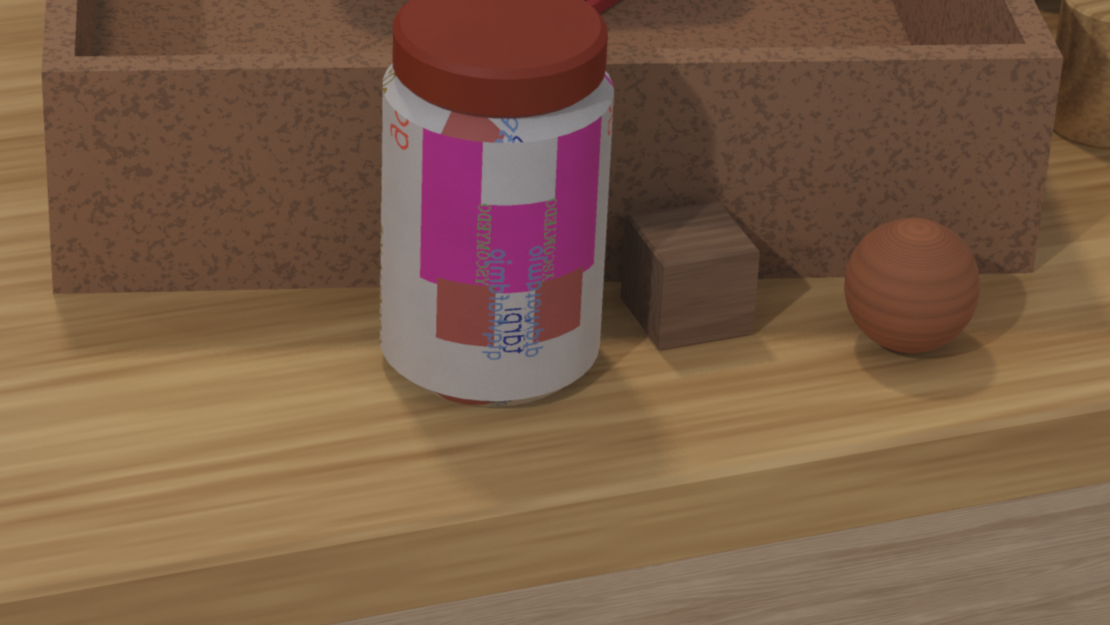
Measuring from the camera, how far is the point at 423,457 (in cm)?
88.5

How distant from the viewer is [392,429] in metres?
0.90

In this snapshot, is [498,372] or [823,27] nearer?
[498,372]

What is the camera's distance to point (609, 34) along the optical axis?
1101mm

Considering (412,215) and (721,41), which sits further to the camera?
(721,41)

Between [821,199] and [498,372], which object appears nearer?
[498,372]

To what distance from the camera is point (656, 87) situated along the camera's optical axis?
93.3cm

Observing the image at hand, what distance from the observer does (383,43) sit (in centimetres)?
108.8

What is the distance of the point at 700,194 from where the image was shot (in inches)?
37.59

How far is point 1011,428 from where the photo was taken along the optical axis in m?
0.91

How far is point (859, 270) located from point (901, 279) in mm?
15

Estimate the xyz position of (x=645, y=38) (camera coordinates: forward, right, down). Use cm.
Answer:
(109.9, 3.1, -9.5)

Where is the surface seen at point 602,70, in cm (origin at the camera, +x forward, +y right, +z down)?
(87.0, 1.3, -6.6)

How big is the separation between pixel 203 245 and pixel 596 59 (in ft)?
0.49

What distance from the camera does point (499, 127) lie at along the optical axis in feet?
2.81

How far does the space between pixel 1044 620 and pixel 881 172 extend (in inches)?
55.05

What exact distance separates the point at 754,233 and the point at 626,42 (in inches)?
6.01

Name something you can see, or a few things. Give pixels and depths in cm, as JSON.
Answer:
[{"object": "block", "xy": [689, 275], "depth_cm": 92.5}, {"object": "jar", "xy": [494, 196], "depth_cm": 86.4}]
